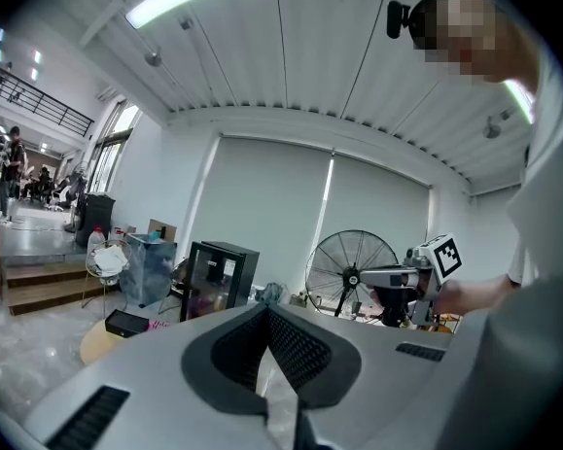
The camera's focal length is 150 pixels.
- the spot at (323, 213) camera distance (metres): 1.91
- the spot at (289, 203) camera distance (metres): 1.93
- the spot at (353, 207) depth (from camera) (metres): 1.91
